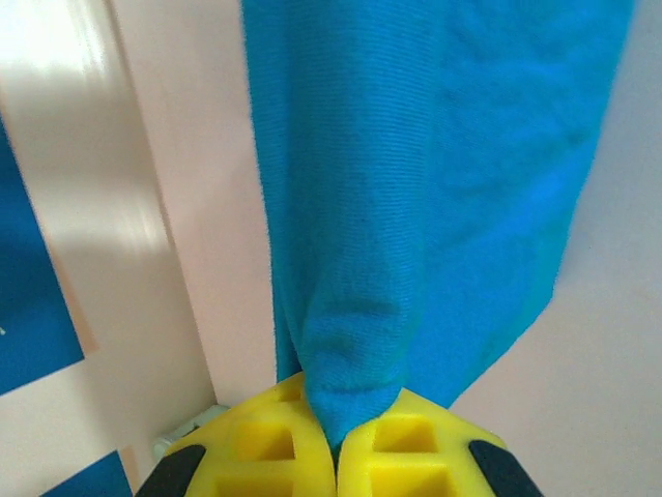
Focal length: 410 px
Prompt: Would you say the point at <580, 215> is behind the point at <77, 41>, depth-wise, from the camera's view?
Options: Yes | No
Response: No

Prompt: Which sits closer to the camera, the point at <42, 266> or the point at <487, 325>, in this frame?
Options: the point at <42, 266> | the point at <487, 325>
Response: the point at <487, 325>

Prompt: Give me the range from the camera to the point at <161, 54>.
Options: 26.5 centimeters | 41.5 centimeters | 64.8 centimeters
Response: 41.5 centimeters

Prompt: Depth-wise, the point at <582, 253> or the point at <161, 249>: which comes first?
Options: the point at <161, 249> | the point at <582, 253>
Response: the point at <582, 253>

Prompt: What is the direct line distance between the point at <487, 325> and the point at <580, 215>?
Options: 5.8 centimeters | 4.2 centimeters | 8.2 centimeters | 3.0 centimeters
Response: 8.2 centimeters

